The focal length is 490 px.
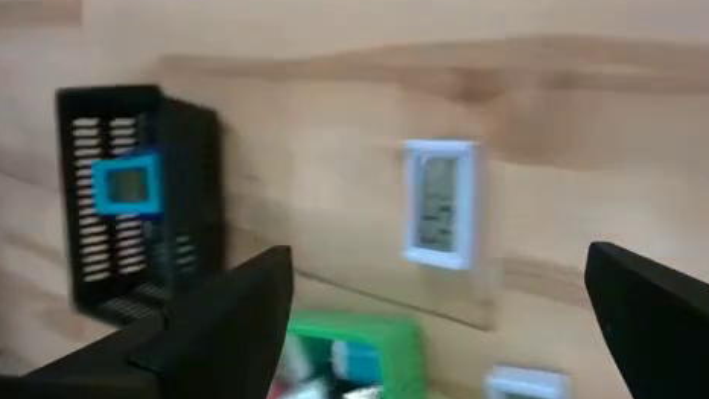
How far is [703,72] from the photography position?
189 millimetres

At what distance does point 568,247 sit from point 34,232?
498 millimetres

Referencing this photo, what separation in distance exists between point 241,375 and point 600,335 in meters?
0.199

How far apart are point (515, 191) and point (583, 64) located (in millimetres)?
67

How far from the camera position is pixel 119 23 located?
0.399 meters

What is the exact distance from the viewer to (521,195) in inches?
9.40

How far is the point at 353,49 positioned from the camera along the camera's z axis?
0.926 feet

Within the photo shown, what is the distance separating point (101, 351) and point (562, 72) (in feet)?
0.706

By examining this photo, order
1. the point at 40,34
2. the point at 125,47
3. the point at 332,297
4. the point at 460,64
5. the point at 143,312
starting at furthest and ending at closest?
1. the point at 40,34
2. the point at 125,47
3. the point at 143,312
4. the point at 332,297
5. the point at 460,64

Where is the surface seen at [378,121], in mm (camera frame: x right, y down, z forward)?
(14, -44, 279)

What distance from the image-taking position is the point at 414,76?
263 millimetres

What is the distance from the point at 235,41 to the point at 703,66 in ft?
0.881

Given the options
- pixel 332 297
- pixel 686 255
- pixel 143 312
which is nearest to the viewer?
pixel 686 255

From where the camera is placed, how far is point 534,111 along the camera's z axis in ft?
0.754

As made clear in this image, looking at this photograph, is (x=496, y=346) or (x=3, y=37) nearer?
(x=496, y=346)

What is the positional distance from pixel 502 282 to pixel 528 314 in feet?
0.066

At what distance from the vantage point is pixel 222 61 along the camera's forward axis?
1.119ft

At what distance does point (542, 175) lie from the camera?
232 mm

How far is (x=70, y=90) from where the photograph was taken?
1.114ft

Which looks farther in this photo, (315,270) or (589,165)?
(315,270)

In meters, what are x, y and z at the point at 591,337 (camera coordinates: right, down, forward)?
(0.113, 0.066, 0.228)

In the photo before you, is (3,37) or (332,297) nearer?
(332,297)

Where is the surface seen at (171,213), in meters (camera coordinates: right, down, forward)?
(-0.107, 0.008, 0.304)
